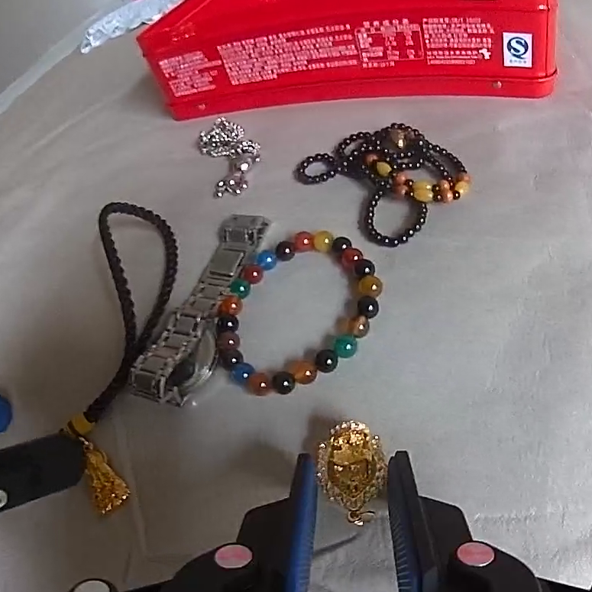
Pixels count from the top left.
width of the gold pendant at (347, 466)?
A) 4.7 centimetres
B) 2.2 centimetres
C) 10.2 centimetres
B
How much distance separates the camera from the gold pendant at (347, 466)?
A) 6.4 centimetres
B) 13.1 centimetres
B
